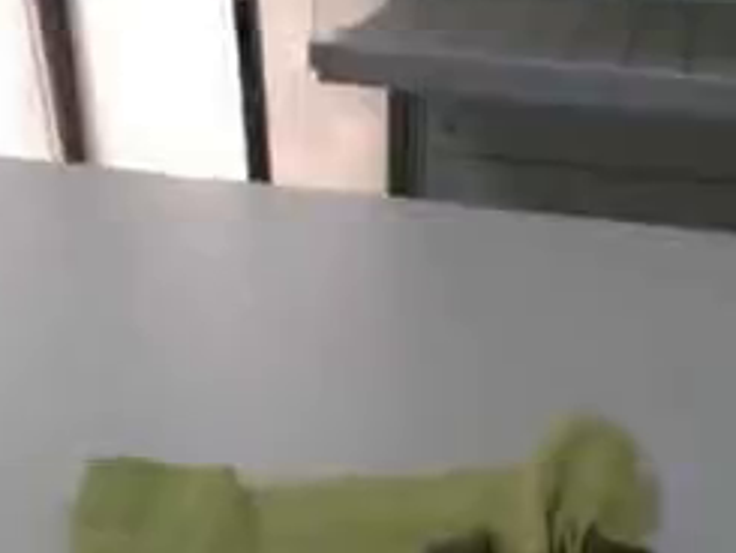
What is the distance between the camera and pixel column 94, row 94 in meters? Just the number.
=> 1.89
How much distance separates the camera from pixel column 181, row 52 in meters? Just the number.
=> 1.79
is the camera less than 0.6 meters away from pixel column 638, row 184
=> no
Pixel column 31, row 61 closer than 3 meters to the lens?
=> yes
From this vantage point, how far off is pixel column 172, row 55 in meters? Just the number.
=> 1.80
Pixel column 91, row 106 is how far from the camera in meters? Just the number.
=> 1.91
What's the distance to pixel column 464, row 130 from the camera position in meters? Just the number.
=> 1.38
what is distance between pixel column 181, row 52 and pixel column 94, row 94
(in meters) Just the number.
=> 0.21
